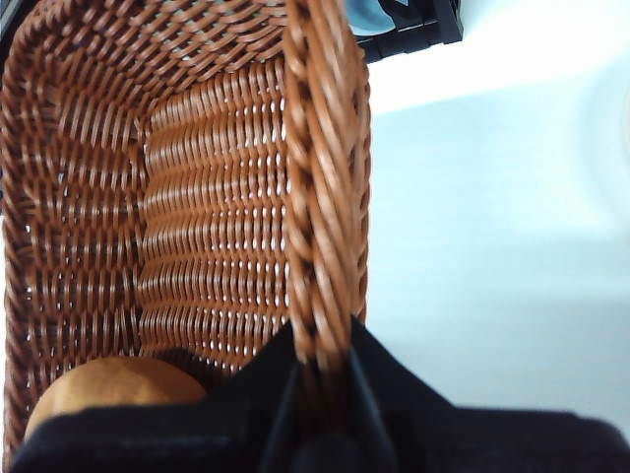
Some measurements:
> Which one's nearer, the spot at (602, 365) or the spot at (250, 381)?
spot at (250, 381)
> Is the distance from the camera to the spot at (535, 75) smaller than the distance from the camera to the spot at (513, 309)?
no
> Which is further off, the spot at (409, 165) or the spot at (221, 251)?
spot at (409, 165)
> Where along the depth axis is the spot at (60, 18), counting from the camera in m? Just the number.
0.193
> Distance from the spot at (250, 381) to the spot at (535, 75) in m? Just the number.
0.353
> Checking: how far is the spot at (409, 165) from the spot at (513, 309) in m? Just the number.
0.148
> how far between the spot at (602, 365) and the spot at (221, 251)
Report lengths in m. Just the number.
0.218
